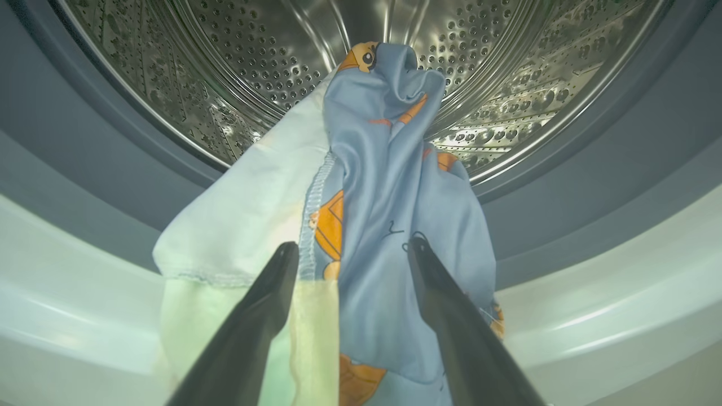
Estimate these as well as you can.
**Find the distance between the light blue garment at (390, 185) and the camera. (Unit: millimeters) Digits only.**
122

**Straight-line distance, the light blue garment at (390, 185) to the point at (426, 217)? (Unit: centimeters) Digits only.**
2.4

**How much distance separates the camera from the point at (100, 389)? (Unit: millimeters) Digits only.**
138

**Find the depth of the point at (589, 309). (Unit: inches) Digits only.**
6.1

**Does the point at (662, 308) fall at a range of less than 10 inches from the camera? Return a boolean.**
true

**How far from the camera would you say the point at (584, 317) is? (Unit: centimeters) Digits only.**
15.9

